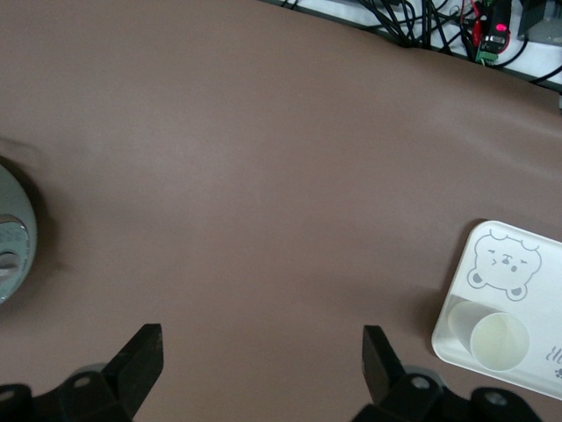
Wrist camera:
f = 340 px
Operator: Still short of the cup after the jaws advance 400 mm straight ahead? (Y/N)
Robot: N
Operator: is the cup on the gripper's right side
(Y/N)
Robot: Y
